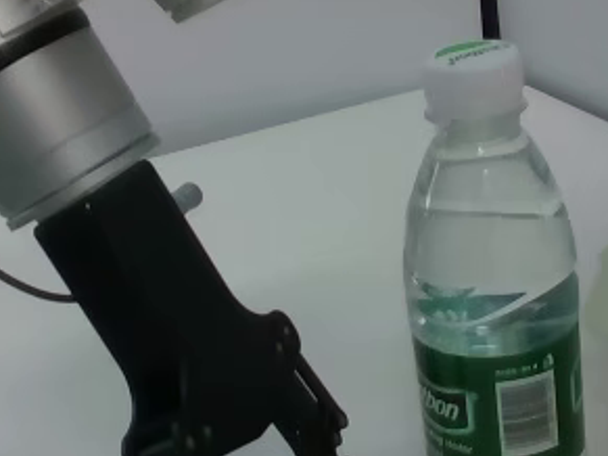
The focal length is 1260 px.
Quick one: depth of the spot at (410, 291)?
That's 43.4 cm.

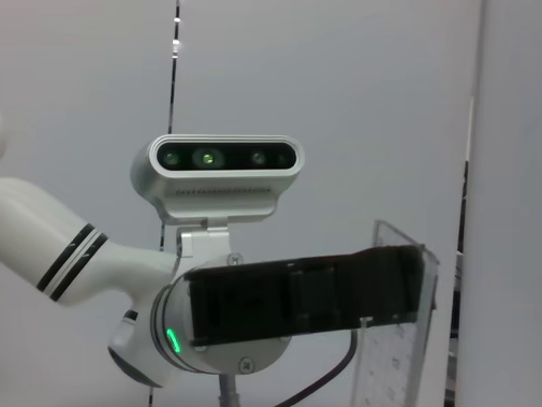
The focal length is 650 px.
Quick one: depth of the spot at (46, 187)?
That's 79.9 cm.

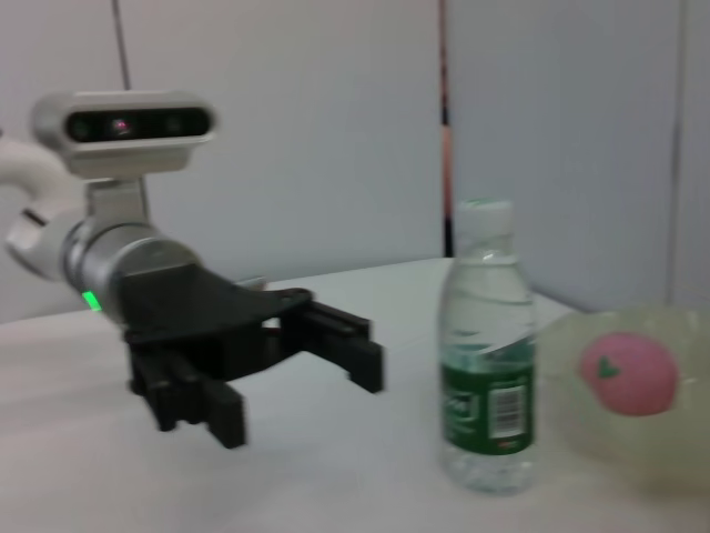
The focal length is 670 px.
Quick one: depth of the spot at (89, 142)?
That's 36.1 cm.

